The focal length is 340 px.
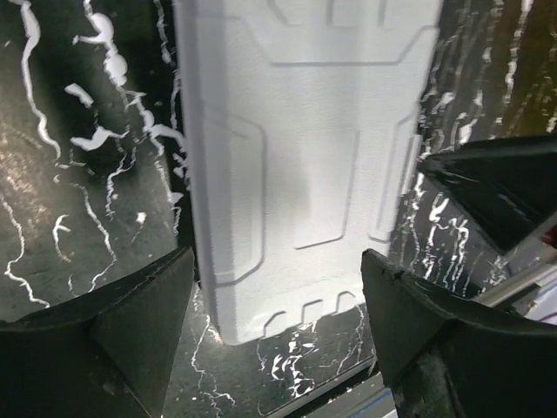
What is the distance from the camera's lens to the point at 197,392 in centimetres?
27.7

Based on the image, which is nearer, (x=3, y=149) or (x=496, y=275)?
(x=3, y=149)

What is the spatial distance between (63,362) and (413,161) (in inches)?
10.65

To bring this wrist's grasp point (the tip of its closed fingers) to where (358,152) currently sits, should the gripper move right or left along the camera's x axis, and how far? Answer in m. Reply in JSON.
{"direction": "right", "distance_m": 0.042}

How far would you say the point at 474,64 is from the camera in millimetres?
260

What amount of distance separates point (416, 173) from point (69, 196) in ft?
0.820

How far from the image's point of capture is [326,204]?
0.178 m

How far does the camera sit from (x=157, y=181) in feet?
0.599

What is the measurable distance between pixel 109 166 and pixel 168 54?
0.062 metres

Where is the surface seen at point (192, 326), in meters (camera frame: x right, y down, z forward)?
(-0.062, 0.082, 0.242)

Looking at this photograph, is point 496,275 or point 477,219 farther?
point 496,275

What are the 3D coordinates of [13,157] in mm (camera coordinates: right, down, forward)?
(-117, -24, 147)

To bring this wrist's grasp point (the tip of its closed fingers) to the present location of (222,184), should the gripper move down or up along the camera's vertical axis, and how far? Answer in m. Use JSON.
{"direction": "up", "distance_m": 0.032}

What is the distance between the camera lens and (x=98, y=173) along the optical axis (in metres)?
0.167

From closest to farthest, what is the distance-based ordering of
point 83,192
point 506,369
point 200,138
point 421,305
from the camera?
point 506,369 → point 421,305 → point 200,138 → point 83,192

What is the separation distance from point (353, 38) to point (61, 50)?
0.122 meters

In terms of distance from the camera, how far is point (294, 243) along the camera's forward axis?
181 mm

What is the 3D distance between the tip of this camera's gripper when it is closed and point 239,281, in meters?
0.039

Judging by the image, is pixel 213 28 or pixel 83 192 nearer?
pixel 213 28

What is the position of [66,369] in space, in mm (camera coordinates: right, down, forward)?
(-39, 29, 62)

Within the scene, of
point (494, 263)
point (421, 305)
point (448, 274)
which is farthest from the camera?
point (494, 263)

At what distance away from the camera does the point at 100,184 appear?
0.169 meters

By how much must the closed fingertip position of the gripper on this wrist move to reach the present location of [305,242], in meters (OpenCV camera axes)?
(0.016, -0.003, 0.035)

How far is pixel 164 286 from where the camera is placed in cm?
11.3

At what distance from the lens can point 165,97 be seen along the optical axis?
16.6 cm

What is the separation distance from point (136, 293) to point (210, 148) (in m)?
0.071

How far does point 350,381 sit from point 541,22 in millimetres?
401
